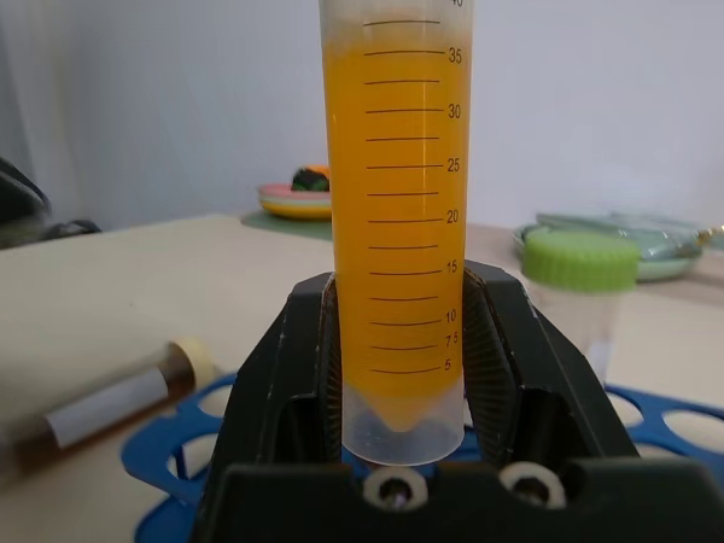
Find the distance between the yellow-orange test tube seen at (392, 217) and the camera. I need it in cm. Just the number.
8.8
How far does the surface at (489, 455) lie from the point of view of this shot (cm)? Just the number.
7.7
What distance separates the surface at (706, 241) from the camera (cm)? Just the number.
46.5
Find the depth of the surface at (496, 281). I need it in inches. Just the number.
3.6
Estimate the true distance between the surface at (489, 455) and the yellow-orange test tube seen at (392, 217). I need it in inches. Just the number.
1.7
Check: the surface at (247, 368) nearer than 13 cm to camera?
Yes
